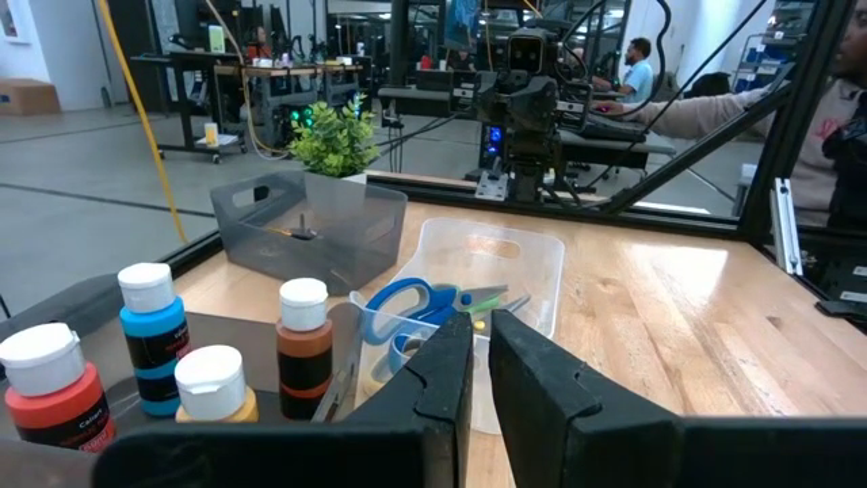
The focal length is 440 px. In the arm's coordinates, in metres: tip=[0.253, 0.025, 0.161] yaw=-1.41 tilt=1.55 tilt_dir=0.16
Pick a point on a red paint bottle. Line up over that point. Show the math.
Red paint bottle: at (56, 395)
Spot straight below the gripper: below the picture
Gap right in the picture ~ -0.180 m
Gap up in the picture ~ 0.068 m
Picture right, in the arm's axes = (cos(yaw), sin(yaw)) = (cos(-1.41), sin(-1.41)) = (0.160, -0.987)
Picture up, in the arm's axes = (-sin(yaw), cos(yaw)) = (0.987, 0.160)
Move = gap right * picture right + gap up * picture up = -0.180 * (0.160, -0.987) + 0.068 * (0.987, 0.160) = (0.038, 0.189) m
Target = tip + move = (0.253, 0.025) + (0.038, 0.189) = (0.291, 0.214) m
Distance to move = sqrt(0.038**2 + 0.189**2) = 0.193 m
Already lined up (within 0.02 m)? 0.193 >= 0.02, so no
